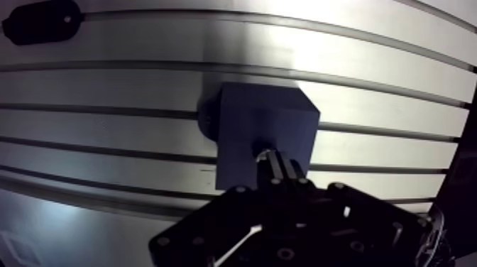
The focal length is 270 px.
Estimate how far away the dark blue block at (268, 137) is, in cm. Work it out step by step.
Real span: about 7.2 cm
Opposite edges: (219, 135), (314, 140)
Span in pixels = sqrt((314 - 219)^2 + (140 - 135)^2) = 95 px
Depth = focal length * real span / span in pixels = 270 * 7.2 / 95 = 20.5 cm
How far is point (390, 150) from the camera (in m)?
0.28
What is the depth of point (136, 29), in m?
0.23
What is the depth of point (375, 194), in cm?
31.0
